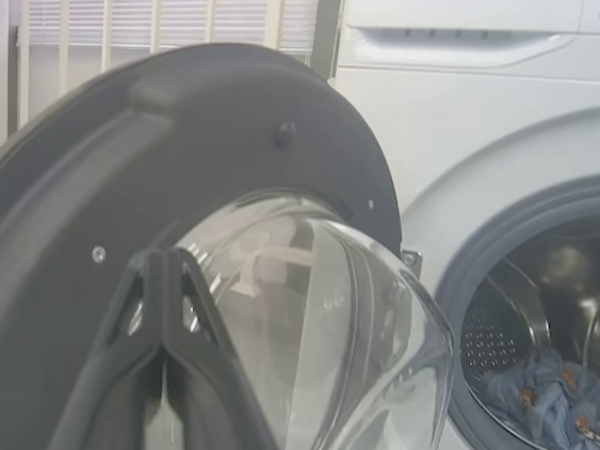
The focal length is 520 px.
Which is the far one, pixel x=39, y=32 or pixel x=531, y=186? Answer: Pixel x=39, y=32.
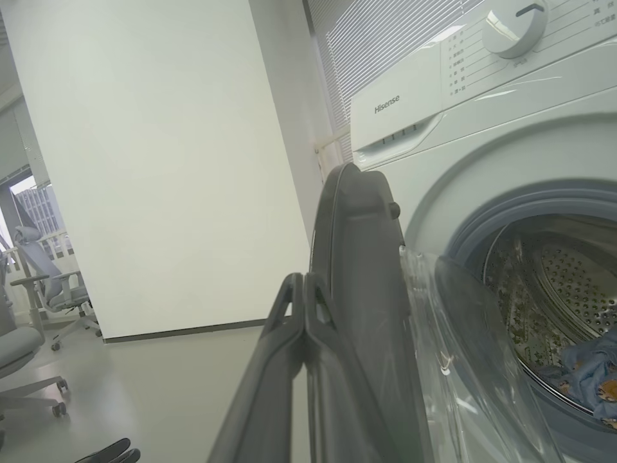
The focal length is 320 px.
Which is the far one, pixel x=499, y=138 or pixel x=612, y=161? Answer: Pixel x=499, y=138.
